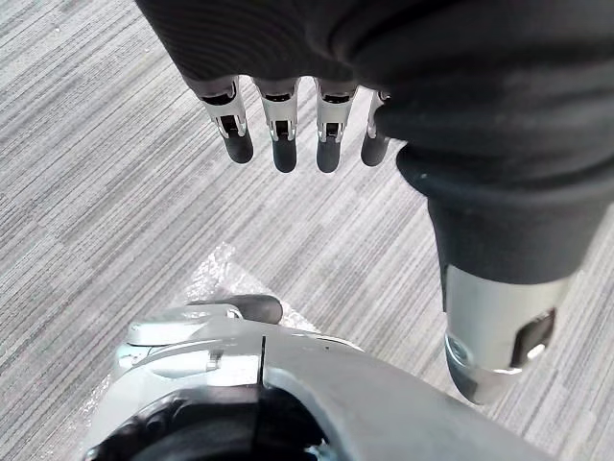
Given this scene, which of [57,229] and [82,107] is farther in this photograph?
[82,107]

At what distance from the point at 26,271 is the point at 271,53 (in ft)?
1.999

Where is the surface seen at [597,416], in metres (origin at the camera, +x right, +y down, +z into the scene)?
(0.657, 0.411, 0.665)

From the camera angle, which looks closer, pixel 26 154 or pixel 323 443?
pixel 323 443

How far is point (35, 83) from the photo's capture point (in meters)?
0.518

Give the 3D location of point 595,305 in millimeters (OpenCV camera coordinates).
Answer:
(671, 159, 693)

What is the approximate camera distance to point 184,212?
1.726 ft

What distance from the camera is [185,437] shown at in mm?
111

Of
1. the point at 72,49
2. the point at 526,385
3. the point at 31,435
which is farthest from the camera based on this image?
the point at 526,385

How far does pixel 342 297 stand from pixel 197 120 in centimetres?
43.5

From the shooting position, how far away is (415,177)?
65mm

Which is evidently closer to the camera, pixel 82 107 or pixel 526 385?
pixel 82 107

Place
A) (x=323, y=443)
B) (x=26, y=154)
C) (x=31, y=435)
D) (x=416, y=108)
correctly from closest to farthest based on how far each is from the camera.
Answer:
(x=416, y=108), (x=323, y=443), (x=31, y=435), (x=26, y=154)

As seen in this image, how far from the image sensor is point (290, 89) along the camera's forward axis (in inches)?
5.03

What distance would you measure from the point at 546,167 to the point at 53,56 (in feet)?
2.562

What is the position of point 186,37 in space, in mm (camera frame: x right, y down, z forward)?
(-34, -54, 78)

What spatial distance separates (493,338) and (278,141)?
0.143 metres

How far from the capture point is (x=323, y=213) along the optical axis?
0.571 meters

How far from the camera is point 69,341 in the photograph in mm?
465

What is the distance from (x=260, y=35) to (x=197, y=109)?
1.862ft

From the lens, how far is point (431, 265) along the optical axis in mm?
593

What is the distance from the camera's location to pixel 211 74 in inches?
3.65

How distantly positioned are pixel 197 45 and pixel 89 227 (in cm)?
54.6
